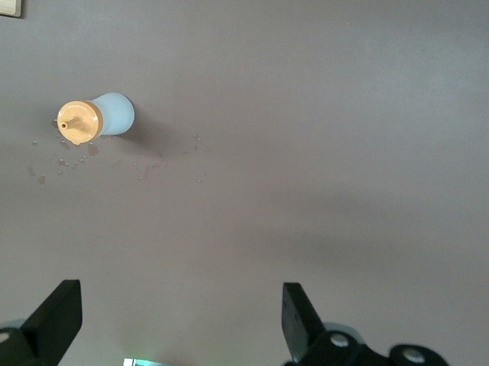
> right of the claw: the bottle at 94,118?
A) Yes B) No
B)
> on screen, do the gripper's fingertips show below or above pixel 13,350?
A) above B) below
A)
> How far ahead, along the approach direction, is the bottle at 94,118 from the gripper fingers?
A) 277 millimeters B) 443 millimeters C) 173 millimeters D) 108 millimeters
A)
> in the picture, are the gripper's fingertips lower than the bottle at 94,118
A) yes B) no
A)
